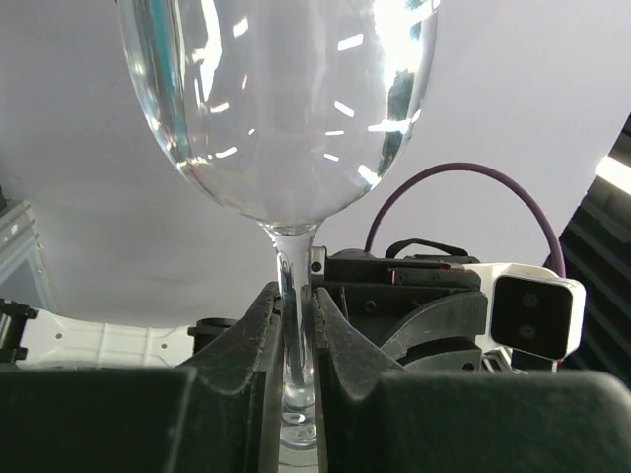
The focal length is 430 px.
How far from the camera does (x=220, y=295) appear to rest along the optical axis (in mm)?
831

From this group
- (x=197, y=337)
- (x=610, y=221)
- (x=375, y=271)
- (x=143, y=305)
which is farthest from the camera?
(x=610, y=221)

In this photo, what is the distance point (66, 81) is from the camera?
61.0 cm

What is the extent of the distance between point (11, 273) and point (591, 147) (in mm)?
941

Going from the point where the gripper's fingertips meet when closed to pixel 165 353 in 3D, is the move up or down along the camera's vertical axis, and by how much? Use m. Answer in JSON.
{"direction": "down", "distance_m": 0.126}

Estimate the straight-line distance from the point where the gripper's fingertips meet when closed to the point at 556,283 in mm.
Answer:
163

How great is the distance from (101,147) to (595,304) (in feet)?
8.127

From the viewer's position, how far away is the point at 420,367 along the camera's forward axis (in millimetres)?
212

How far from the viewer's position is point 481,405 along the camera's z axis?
0.032 meters

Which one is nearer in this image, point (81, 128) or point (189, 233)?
point (81, 128)

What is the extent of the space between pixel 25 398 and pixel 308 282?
0.095m

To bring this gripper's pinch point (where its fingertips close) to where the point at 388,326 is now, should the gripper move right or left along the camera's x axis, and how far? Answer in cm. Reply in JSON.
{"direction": "right", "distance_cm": 4.4}

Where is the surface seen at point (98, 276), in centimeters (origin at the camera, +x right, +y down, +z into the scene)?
(-41.7, 7.7, 80.2)

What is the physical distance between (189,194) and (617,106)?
66.5 cm

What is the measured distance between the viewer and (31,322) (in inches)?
19.03

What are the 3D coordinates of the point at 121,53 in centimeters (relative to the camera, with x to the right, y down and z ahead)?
(-27.5, -26.0, 59.5)

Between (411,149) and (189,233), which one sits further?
(189,233)

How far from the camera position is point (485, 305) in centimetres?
22.6

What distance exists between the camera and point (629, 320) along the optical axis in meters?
2.034

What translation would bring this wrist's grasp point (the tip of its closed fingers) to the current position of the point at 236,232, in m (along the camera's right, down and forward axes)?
(-0.135, -0.027, 0.607)

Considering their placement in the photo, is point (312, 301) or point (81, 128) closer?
point (312, 301)

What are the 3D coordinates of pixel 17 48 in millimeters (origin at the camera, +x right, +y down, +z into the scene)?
(-418, -263, 582)

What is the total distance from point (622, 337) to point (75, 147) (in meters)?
2.420

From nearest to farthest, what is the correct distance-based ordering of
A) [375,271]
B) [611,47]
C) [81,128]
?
[375,271]
[611,47]
[81,128]

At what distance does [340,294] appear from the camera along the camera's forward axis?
8.73 inches

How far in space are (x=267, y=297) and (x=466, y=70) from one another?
1.896 ft

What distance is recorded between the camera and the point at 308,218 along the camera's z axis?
109mm
